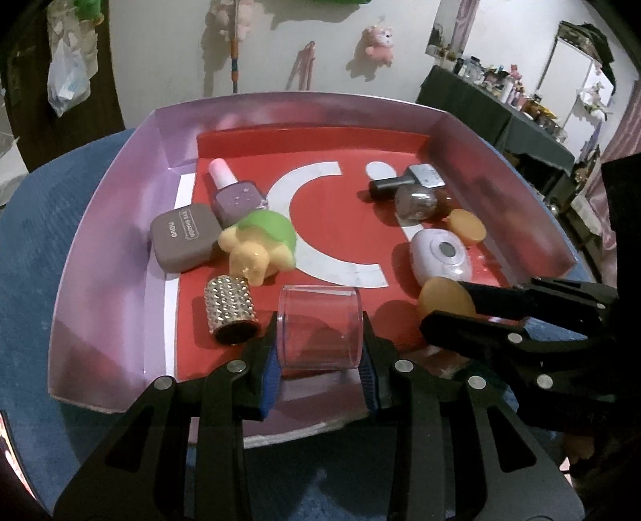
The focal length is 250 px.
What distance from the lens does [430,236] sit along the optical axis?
0.165 metres

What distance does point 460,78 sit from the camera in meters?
0.929

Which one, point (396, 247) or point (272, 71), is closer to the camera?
point (396, 247)

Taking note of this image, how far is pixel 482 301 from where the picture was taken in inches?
4.95

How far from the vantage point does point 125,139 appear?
239 mm

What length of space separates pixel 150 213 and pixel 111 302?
95mm

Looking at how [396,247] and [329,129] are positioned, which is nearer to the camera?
[396,247]

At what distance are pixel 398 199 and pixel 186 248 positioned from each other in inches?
6.54

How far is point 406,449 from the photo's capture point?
4.4 centimetres

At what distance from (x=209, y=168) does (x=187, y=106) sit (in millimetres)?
64

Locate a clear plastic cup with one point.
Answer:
[320,326]

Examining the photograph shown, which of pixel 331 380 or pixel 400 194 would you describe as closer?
pixel 331 380

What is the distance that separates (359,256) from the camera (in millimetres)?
174

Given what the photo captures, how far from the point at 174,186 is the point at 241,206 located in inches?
3.62

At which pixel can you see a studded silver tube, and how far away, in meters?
(229, 314), 0.109 meters

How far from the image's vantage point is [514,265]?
0.184m

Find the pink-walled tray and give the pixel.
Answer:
(99, 225)

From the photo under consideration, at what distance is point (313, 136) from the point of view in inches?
8.77

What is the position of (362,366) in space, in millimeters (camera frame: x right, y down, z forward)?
(18, 45, 93)

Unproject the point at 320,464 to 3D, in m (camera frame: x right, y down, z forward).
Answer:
(0.001, 0.108, 0.094)
